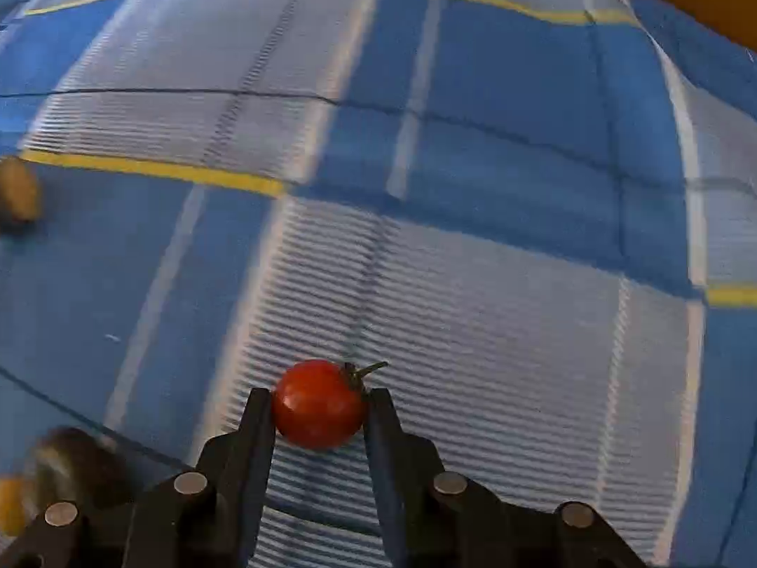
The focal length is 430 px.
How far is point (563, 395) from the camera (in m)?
0.124
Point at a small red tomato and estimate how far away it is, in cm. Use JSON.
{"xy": [317, 403], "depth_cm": 11.3}
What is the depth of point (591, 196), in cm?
14.7
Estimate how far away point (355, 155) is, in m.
0.166
